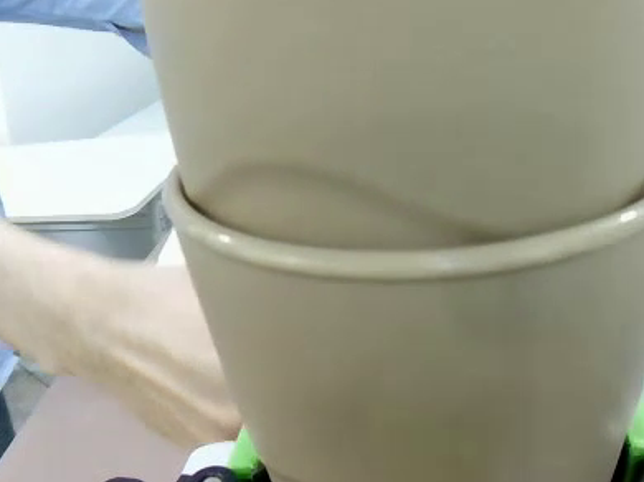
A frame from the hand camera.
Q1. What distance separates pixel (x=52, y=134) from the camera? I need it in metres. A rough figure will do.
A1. Approximately 2.09 metres.

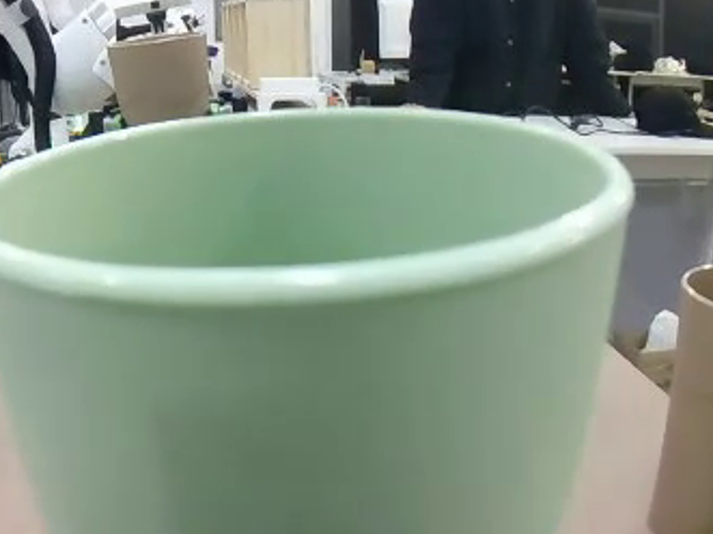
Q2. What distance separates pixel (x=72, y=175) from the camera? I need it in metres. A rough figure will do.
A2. Approximately 0.10 metres.

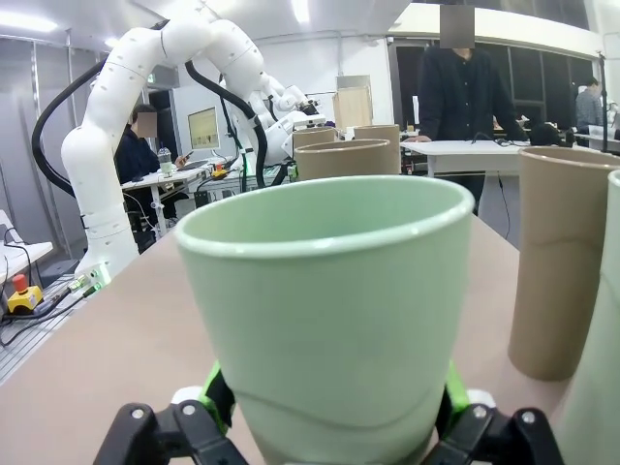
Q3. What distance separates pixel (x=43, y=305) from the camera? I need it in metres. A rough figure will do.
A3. Approximately 0.68 metres.

